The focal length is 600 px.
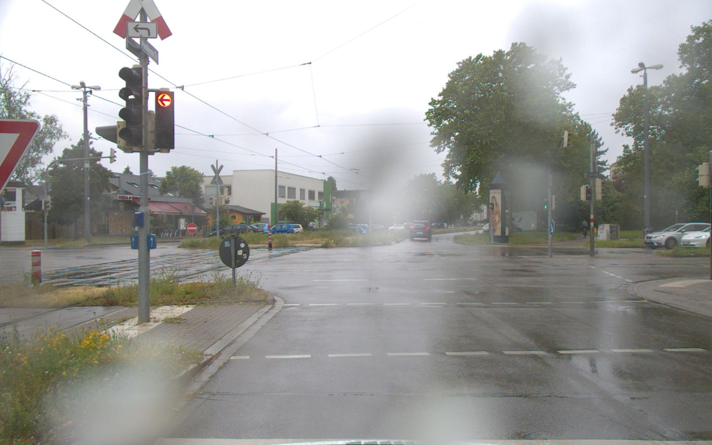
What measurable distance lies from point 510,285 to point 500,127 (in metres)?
37.6

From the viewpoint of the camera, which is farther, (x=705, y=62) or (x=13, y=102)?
(x=13, y=102)

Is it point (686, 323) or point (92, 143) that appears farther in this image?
point (92, 143)

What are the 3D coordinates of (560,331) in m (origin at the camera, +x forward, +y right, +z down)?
(8.33, 2.77, 1.49)

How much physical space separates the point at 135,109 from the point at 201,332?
3.13 m

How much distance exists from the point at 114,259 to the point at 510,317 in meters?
7.05

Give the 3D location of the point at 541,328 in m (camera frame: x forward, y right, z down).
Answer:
(8.63, 2.58, 1.51)

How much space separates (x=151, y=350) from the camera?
6.02 m

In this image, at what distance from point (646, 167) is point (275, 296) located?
34.1 m

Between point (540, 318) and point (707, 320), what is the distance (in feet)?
8.99

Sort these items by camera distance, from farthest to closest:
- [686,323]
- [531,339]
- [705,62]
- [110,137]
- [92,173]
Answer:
[92,173], [705,62], [686,323], [110,137], [531,339]

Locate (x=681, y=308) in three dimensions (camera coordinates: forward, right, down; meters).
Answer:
(10.79, 5.76, 1.54)

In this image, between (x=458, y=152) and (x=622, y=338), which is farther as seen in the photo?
(x=458, y=152)

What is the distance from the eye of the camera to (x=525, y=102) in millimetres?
48780

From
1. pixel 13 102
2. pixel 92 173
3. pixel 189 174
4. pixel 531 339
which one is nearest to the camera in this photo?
pixel 531 339

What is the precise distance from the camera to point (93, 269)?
3996 millimetres

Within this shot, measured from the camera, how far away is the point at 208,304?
34.6 ft

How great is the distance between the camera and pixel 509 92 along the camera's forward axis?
1950 inches

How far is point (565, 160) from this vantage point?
50526mm

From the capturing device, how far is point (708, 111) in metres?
37.9

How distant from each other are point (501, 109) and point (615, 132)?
10.2 m

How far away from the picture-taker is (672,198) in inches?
2346

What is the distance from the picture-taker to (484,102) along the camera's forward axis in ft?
180
